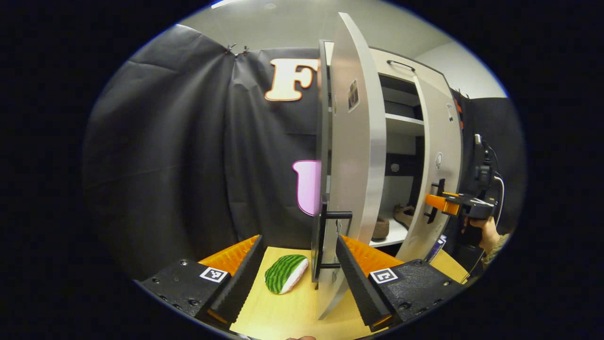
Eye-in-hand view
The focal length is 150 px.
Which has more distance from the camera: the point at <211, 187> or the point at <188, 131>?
The point at <211, 187>, by depth.
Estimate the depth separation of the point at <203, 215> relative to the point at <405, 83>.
The point at <203, 215> sits 17.9 cm further back.
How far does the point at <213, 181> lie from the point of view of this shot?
57.0 cm.
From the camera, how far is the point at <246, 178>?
65.1 cm.
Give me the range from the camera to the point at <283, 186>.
Looks like 65.4 cm.
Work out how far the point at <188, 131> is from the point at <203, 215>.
Roughly 37.8 cm in a straight line.
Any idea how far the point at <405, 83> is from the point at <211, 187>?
I get 86.1 cm.
